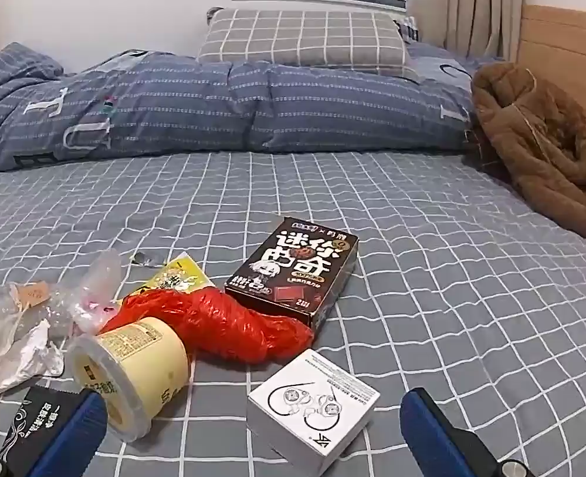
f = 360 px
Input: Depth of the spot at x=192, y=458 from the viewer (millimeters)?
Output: 214
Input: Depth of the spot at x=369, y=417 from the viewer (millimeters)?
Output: 241
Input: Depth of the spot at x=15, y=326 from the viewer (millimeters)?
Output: 271
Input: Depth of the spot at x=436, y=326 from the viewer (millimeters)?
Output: 362
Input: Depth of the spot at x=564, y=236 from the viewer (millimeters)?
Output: 567
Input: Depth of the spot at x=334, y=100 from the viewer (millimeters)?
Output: 828
